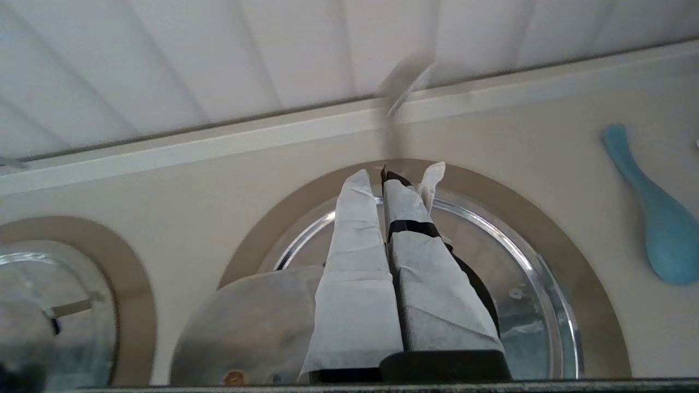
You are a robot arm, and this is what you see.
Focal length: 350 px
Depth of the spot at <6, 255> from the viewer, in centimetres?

33.4cm

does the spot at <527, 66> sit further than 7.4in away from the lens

yes

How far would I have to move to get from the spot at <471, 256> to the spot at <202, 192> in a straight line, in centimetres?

26.2cm

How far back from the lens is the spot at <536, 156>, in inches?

13.2in

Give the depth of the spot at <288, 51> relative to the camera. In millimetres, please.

308mm

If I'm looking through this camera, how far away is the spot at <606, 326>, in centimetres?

25.6cm

